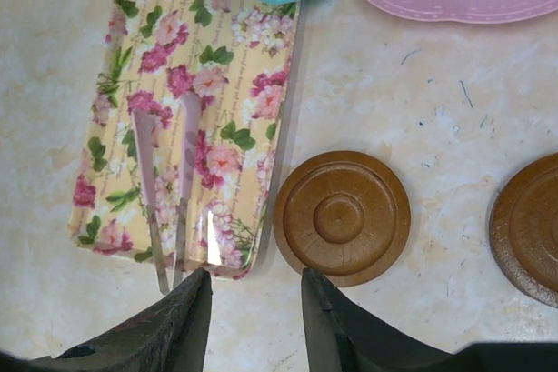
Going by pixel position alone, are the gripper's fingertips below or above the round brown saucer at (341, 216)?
Below.
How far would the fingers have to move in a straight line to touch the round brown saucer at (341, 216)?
About 7.1 inches.
